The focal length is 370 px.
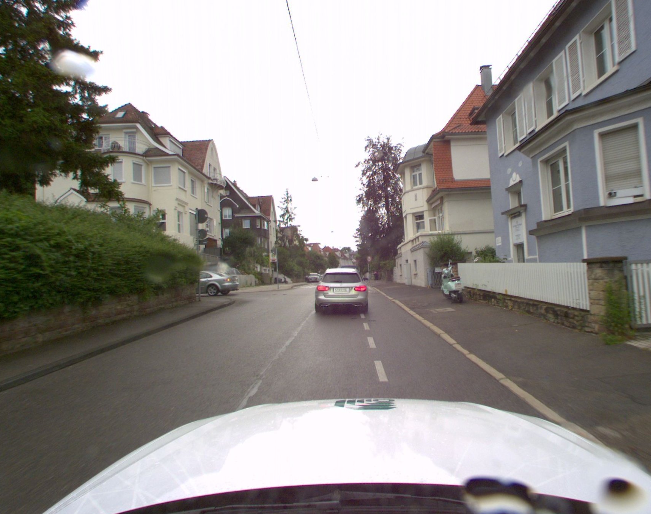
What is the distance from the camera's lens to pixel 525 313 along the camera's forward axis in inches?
333

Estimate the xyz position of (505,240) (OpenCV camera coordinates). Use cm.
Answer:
(717, -64, 1391)

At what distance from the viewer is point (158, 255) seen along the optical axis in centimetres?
1198

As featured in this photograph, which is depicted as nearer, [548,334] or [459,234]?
[548,334]

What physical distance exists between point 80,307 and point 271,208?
6161 cm

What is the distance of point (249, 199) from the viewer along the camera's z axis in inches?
2567

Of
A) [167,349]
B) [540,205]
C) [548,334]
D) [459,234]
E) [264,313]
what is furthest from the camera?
[459,234]

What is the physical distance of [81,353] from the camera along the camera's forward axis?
6.89 m

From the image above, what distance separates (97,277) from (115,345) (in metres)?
2.41

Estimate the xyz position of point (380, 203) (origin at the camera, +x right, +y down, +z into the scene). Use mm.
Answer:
(5152, -4749, 32992)

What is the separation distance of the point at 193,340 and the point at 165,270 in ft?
17.0

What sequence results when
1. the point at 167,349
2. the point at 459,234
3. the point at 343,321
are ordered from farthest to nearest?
the point at 459,234
the point at 343,321
the point at 167,349

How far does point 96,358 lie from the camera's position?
697 cm

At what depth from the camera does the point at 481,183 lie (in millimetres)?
20578

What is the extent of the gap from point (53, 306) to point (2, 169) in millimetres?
6283

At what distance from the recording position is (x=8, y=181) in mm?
14378

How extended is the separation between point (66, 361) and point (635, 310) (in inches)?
372

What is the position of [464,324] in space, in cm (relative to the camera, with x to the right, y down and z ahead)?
(324, 154, 824)

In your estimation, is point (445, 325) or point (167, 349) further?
point (445, 325)

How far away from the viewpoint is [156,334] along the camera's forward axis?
911cm

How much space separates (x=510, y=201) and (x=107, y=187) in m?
13.8

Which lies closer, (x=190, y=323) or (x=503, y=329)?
(x=503, y=329)

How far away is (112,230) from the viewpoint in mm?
10726
